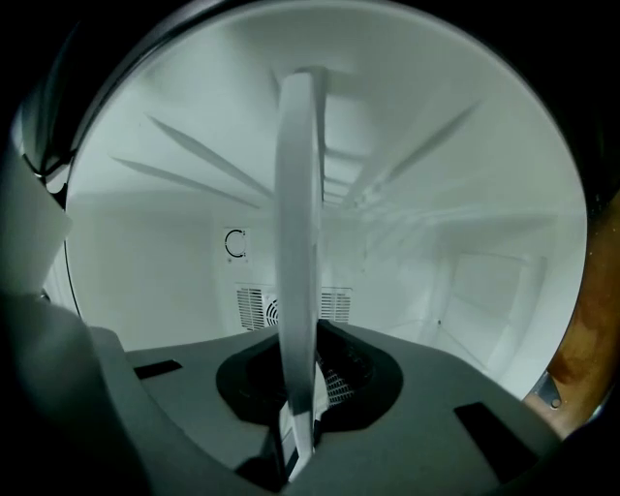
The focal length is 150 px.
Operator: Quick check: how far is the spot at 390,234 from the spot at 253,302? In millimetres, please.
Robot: 247 millimetres
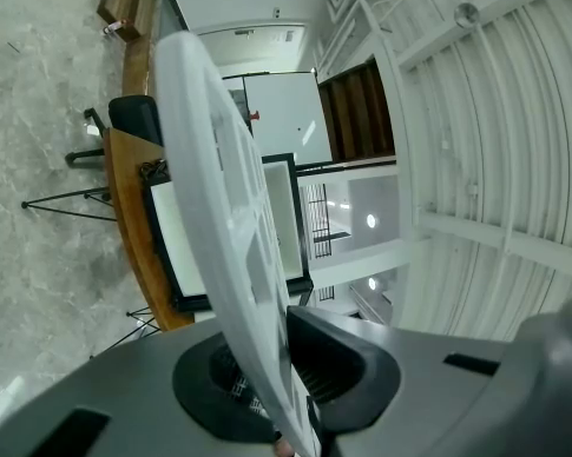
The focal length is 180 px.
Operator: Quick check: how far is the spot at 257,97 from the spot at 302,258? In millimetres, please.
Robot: 1927 millimetres
